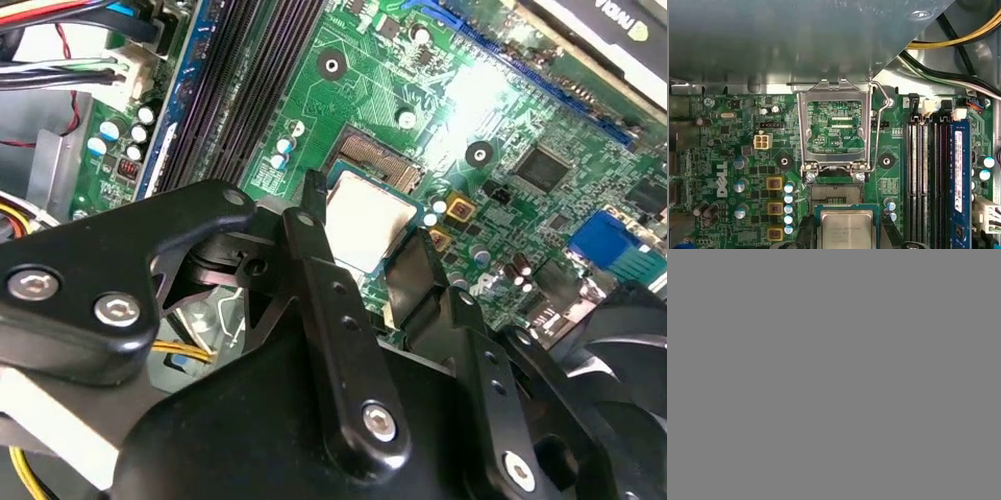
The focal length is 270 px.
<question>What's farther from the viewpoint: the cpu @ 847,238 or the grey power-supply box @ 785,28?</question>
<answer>The cpu</answer>
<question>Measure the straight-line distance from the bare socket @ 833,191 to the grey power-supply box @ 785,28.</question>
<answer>5.6 inches</answer>
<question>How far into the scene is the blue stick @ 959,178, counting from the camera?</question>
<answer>7.1 inches</answer>
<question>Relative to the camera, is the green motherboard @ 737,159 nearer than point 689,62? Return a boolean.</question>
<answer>False</answer>
